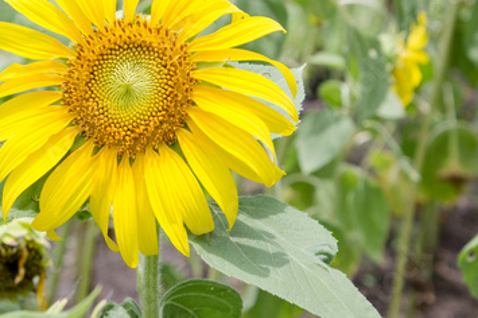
The sunflower seen at (x=132, y=101) lies at roughly 57.2 centimeters from the camera.
The vector from the yellow petal seen at (x=127, y=214) to the sunflower seen at (x=132, y=101) has a length of 6.8 centimeters.
A string stretched from point (x=27, y=173) to point (x=121, y=38) would measure 9.0 centimeters.
Along the camera's viewing axis, the yellow petal seen at (x=127, y=214) is 53.3 centimeters out.
Between point (x=146, y=162) and point (x=43, y=148), the distance is 5.3 centimeters.
The depth of point (x=27, y=173) is 53.9 centimeters.
